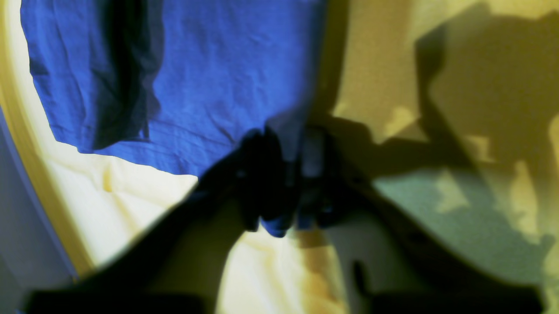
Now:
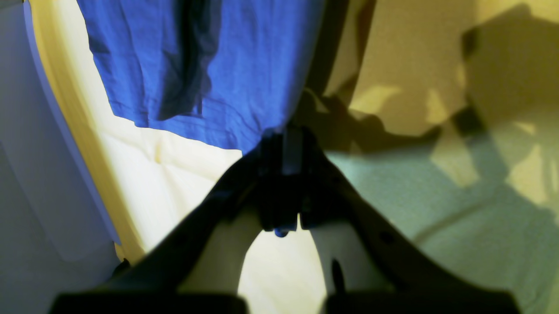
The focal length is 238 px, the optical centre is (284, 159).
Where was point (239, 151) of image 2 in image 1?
[192, 176]
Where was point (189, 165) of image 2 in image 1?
[140, 193]
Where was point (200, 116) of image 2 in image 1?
[147, 140]
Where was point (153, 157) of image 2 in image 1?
[102, 185]
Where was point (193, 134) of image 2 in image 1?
[142, 159]
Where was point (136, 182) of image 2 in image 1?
[87, 213]
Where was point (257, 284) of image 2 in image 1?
out of view
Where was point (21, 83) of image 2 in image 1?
out of view
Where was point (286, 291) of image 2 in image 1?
out of view
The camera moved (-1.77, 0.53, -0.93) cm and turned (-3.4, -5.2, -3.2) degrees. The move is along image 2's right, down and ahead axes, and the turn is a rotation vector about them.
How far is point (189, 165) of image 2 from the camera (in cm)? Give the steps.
Same point in image 1: (140, 193)
Lens distortion: small
Corrected for the turn = (140, 193) rotated by (3.4, 5.2, 3.2) degrees = (168, 170)
Shift in x = 168 − 189 = -21 px
Pixels from centre = 168 − 284 = -116 px
Depth = (focal length × move right − pixels from centre × move ahead) / shift = (238 × (-1.77) − (-116) × (-0.93)) / (-21) = (-421.26 − 107.88) / (-21) = -529.14 / (-21) = 25.2 cm
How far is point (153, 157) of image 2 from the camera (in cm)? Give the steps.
Same point in image 1: (102, 185)
Lens distortion: small
Corrected for the turn = (102, 185) rotated by (3.4, 5.2, 3.2) degrees = (134, 161)
Shift in x = 134 − 153 = -19 px
Pixels from centre = 134 − 284 = -150 px
Depth = (focal length × move right − pixels from centre × move ahead) / shift = (238 × (-1.77) − (-150) × (-0.93)) / (-19) = (-421.26 − 139.5) / (-19) = -560.76 / (-19) = 29.5 cm
